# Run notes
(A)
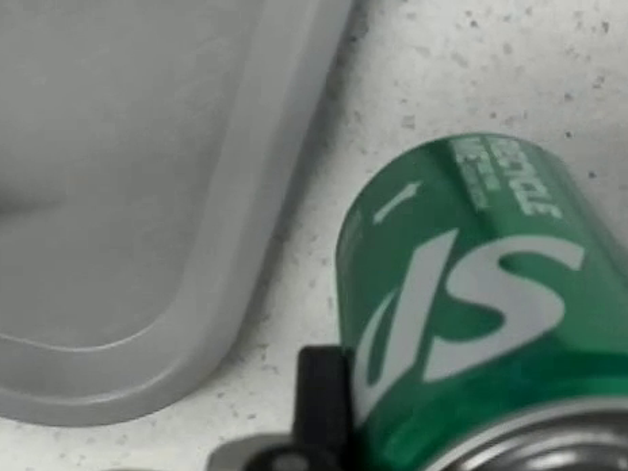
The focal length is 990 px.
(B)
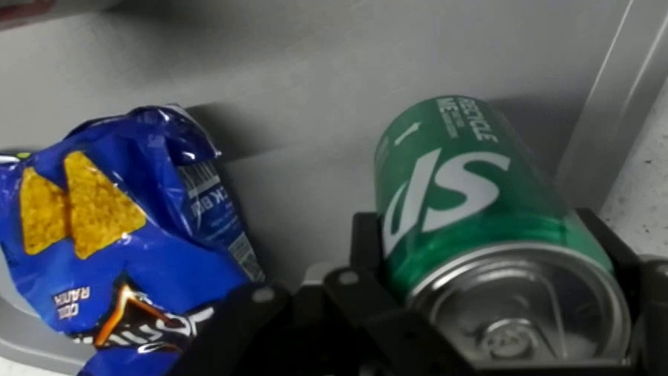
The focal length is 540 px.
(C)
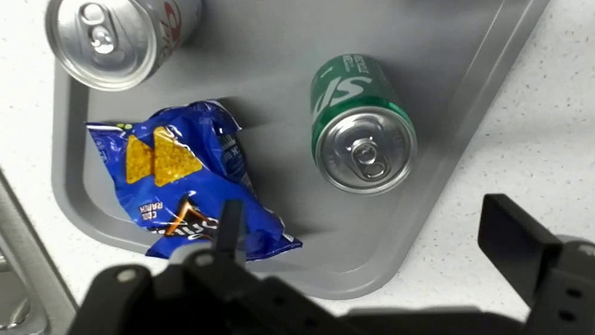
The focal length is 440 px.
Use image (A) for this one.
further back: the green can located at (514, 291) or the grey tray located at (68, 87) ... the grey tray
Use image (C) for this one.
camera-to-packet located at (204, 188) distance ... 31 cm
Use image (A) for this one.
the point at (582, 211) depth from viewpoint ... 17 cm
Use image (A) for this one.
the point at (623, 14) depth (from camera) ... 27 cm
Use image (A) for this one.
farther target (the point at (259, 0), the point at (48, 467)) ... the point at (48, 467)
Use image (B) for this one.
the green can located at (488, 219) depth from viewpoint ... 13 cm
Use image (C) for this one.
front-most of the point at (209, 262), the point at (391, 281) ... the point at (209, 262)
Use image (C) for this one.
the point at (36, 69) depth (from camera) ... 33 cm
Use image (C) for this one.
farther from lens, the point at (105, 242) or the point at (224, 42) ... the point at (105, 242)
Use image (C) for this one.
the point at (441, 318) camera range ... 9 cm
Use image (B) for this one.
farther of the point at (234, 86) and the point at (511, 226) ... the point at (234, 86)
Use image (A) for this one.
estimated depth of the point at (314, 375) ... 16 cm
